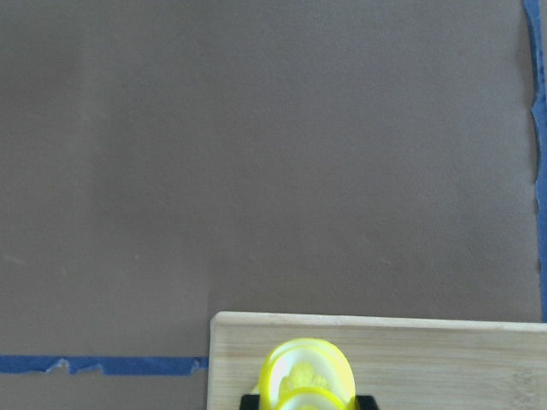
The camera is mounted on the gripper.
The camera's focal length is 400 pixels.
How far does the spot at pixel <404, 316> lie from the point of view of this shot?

roughly 0.220 m

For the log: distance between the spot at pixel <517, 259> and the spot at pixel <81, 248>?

roughly 0.249 m

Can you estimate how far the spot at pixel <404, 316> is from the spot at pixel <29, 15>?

roughly 0.289 m

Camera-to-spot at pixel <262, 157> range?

roughly 0.232 m

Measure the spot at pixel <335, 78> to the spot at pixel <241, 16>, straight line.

roughly 0.069 m

